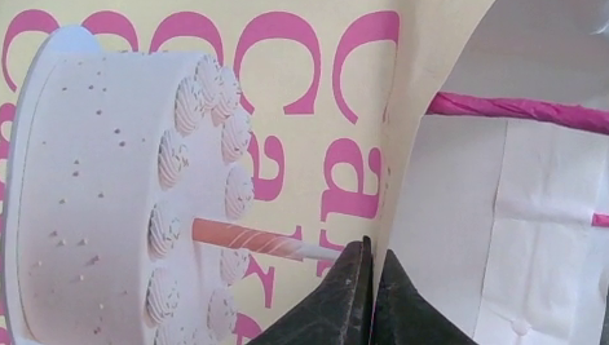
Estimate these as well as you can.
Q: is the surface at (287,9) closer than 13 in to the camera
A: yes
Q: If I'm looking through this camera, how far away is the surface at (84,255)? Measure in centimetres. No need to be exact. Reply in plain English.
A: From the lens, the surface at (84,255) is about 14 cm away.
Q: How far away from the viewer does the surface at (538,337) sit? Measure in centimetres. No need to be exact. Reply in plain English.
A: From the lens, the surface at (538,337) is about 23 cm away.
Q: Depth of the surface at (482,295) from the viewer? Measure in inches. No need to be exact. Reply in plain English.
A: Relative to the camera, the surface at (482,295) sits at a depth of 9 in.
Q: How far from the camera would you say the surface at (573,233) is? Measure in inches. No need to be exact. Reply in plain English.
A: The surface at (573,233) is at a depth of 9 in.
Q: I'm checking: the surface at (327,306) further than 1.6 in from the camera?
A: yes
